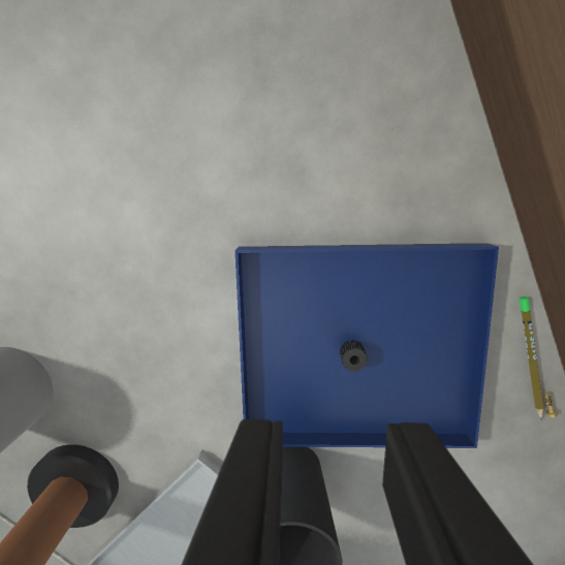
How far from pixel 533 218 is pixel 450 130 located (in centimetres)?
24.9

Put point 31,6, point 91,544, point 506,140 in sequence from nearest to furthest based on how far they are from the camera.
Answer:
point 31,6
point 91,544
point 506,140

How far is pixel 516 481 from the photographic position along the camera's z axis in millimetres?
403

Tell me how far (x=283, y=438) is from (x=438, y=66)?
362 mm

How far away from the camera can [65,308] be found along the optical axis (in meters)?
0.380

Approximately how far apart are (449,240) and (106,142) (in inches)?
12.43

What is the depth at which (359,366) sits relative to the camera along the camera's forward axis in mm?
355

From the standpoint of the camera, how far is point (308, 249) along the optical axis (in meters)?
0.333

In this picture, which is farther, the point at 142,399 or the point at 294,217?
the point at 142,399

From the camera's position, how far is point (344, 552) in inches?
17.05

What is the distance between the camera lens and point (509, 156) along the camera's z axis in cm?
48.9

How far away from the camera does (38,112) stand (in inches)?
13.30

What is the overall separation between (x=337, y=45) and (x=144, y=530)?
52.2 centimetres

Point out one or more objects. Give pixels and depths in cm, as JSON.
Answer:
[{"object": "gear", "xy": [351, 350], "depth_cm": 35.2}, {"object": "pencil", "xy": [532, 354], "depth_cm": 36.2}, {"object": "tray", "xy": [393, 321], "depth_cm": 36.5}, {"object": "bolt", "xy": [551, 409], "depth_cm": 37.4}, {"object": "cup", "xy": [306, 511], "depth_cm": 30.8}]

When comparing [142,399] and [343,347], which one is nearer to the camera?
[343,347]

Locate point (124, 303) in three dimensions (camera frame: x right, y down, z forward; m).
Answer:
(-0.152, 0.020, 0.376)

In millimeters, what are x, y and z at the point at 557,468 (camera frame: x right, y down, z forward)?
(281, 190, 397)

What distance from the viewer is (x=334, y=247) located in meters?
0.340
